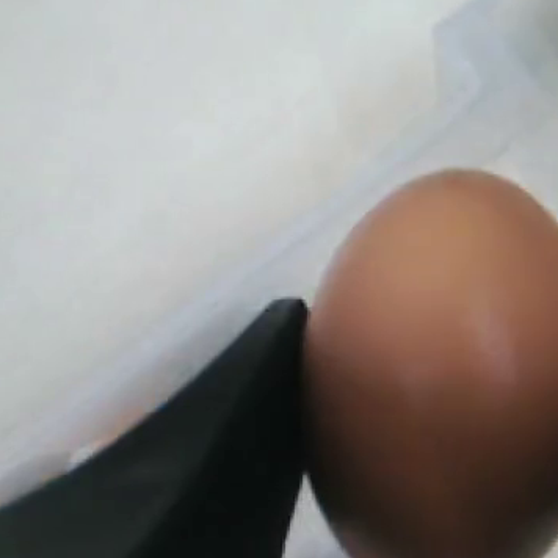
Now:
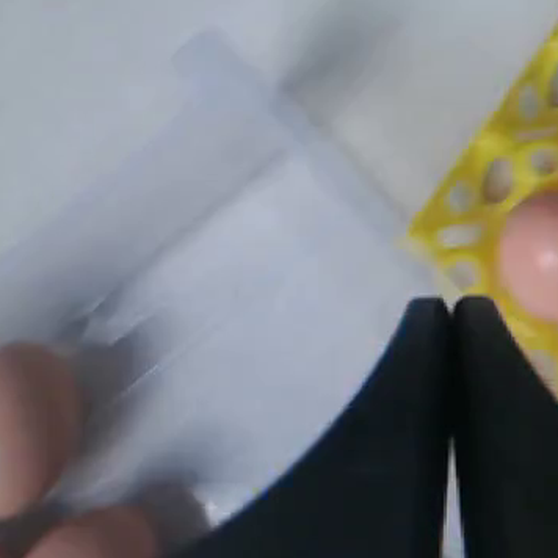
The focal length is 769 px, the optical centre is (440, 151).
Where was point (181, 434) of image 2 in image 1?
hidden
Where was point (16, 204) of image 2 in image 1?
[153, 200]
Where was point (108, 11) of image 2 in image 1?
out of view
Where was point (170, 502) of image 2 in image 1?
out of view
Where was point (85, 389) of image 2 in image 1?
hidden
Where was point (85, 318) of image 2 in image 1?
hidden
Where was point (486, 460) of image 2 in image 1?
on the gripper
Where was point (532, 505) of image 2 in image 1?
on the gripper
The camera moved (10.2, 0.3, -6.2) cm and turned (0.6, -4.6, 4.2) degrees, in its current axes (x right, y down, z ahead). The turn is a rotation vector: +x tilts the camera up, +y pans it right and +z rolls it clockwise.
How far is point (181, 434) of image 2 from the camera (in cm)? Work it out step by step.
Match in image 1: hidden, so can't triangulate
Estimated depth ≈ 28.2 cm
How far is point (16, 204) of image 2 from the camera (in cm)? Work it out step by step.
Match in image 1: (153, 200)
Lens distortion: small
Without the rotation = (153, 200) rotated by (-0.6, 4.6, -4.2) degrees = (226, 225)
Disparity in x = 226 - 16 = 210 px
Pixels from centre = 226 - 440 = -214 px
Depth = (focal length × move right - pixels from centre × move ahead) / disparity = (769 × 10.2 - (-214) × (-6.2)) / 210 = (7843.8 - 1326.8) / 210 = 6517 / 210 = 31.0 cm
